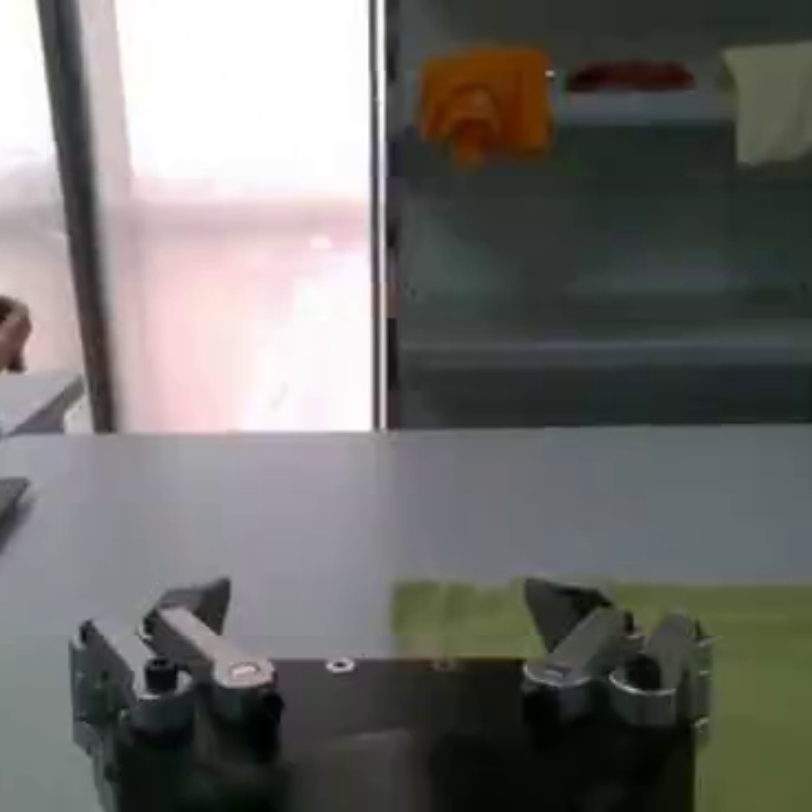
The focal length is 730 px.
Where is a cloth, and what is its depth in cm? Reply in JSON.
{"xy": [806, 82], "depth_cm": 101.6}
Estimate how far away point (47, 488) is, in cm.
52.3
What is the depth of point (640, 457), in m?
0.552
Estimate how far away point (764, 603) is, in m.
0.366
